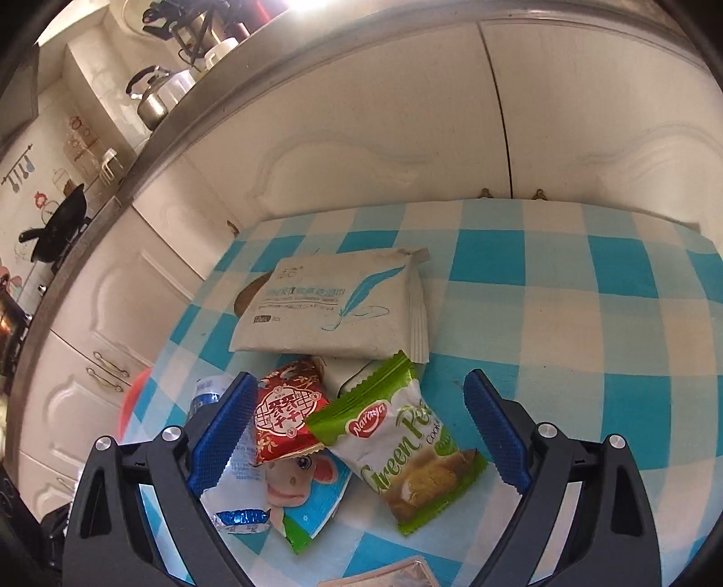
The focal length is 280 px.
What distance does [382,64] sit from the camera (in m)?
0.159

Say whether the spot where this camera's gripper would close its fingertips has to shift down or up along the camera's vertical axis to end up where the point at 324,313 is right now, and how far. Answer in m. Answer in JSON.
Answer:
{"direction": "up", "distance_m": 0.028}

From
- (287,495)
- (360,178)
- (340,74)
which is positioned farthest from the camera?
(360,178)

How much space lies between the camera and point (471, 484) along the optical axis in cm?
10.9

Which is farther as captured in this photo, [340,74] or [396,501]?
[340,74]

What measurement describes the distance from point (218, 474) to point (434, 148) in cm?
26.1

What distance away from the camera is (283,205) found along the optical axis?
1.145 feet

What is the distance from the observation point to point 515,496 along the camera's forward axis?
0.314 ft

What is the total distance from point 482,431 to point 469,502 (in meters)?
0.053

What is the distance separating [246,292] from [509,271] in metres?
0.225

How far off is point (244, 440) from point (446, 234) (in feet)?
0.681

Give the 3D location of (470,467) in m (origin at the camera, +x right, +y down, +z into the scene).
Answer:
(0.048, 0.075, 0.102)

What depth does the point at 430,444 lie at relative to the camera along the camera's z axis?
0.106 metres

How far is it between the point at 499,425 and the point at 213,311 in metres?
0.304

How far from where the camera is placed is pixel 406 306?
6.08 inches

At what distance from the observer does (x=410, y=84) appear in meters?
0.168

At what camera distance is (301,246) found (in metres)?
0.290

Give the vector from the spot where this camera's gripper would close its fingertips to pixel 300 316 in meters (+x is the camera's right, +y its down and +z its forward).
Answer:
(-0.042, -0.025, 0.050)

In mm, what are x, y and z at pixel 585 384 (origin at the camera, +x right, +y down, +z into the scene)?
(123, 47, 112)

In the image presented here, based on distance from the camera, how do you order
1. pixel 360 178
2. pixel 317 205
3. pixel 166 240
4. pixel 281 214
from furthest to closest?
1. pixel 166 240
2. pixel 281 214
3. pixel 317 205
4. pixel 360 178

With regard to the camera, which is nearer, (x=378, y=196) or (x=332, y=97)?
(x=332, y=97)

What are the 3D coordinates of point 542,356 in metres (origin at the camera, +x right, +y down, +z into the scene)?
(0.103, 0.033, 0.134)

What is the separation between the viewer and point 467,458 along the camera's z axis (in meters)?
0.103

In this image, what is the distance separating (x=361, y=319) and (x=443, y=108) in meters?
0.177

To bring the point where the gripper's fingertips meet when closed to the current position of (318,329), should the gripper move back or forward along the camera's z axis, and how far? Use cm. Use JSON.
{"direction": "forward", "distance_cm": 3.7}

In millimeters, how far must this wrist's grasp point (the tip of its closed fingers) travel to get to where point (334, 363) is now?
38

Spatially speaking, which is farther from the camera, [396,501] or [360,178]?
[360,178]
